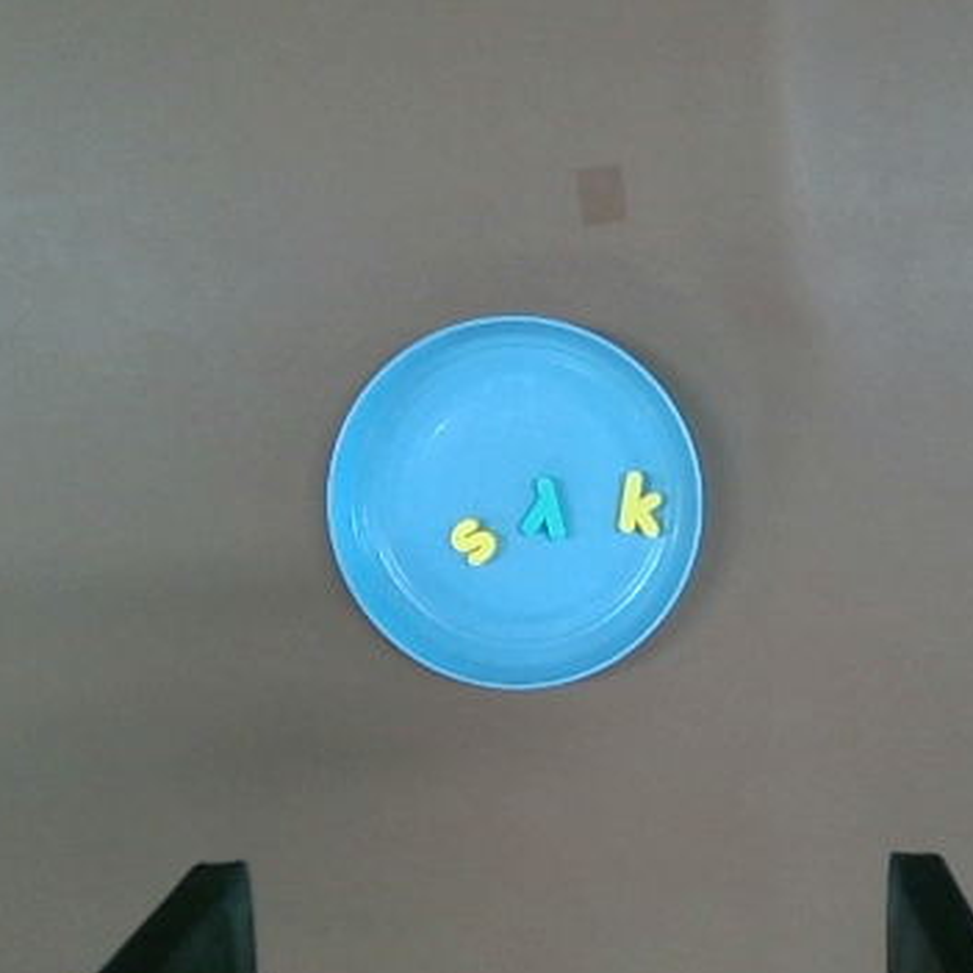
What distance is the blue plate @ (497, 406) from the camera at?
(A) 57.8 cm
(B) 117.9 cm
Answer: A
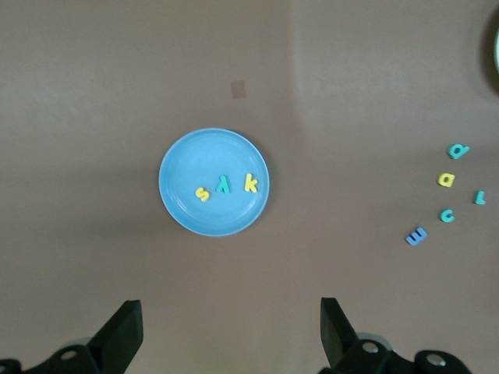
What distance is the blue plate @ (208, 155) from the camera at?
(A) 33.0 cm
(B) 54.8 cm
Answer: B
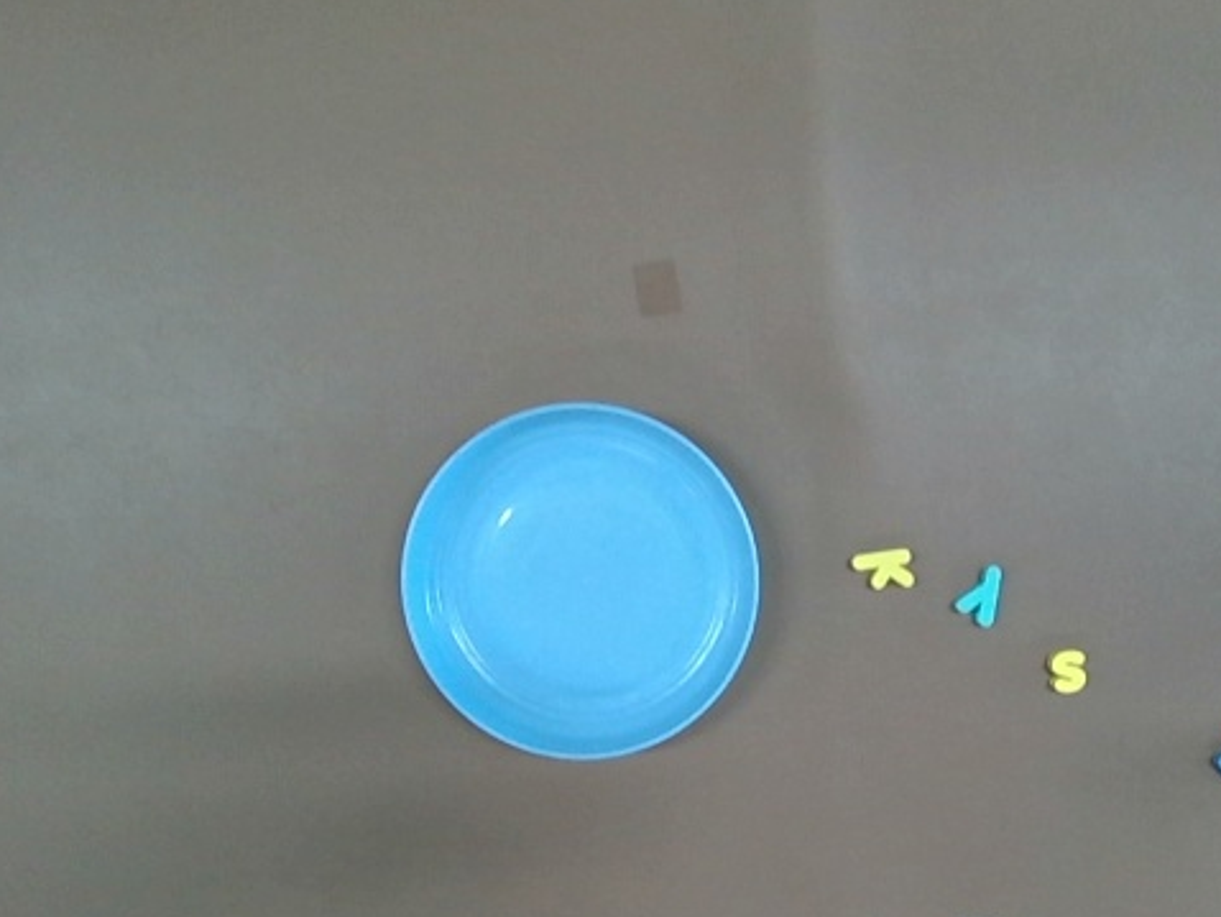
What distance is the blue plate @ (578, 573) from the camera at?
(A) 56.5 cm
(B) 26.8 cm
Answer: A
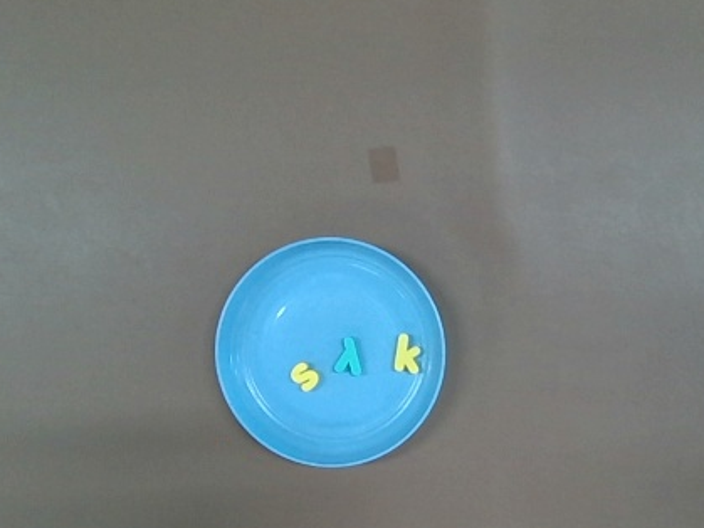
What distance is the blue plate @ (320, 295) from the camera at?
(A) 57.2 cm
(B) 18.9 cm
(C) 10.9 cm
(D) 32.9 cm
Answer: A
